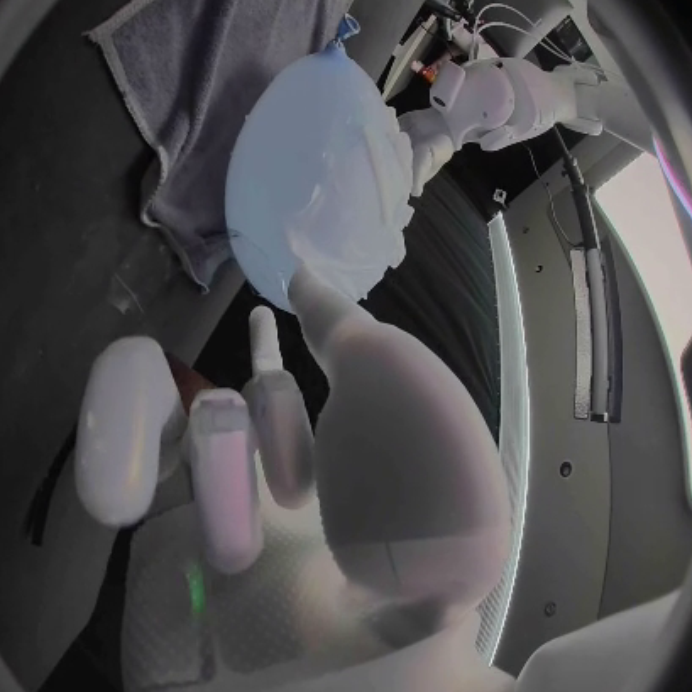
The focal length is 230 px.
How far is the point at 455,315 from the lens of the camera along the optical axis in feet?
4.570

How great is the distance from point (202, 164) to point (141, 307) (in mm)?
112

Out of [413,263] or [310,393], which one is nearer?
[310,393]

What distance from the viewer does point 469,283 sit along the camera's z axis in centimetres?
163.5

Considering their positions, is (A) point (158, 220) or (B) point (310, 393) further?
(B) point (310, 393)

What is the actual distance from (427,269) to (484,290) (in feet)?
2.574

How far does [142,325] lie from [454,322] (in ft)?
4.884

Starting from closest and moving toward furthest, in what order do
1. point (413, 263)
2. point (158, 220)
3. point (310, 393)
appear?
point (158, 220)
point (310, 393)
point (413, 263)

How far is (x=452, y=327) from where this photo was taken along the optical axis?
1.335 metres

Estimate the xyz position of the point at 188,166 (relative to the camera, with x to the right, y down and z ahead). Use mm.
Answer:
(-112, -110, 124)

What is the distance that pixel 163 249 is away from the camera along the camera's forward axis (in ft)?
0.483

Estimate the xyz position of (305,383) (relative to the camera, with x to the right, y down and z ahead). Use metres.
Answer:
(-0.130, 0.096, 0.723)

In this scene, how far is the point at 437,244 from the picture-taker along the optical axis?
1542 mm

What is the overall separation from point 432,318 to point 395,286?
10.87 inches

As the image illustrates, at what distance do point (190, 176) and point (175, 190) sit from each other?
0.017 meters

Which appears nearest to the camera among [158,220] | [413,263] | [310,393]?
[158,220]

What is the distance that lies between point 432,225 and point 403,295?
2.469ft

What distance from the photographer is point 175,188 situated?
12.1 centimetres

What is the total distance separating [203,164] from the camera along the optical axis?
14.0 centimetres

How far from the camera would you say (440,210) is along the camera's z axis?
1.779 metres

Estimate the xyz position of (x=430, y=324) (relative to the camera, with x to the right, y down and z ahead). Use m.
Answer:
(0.471, -0.101, 1.231)

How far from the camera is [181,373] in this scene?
224mm
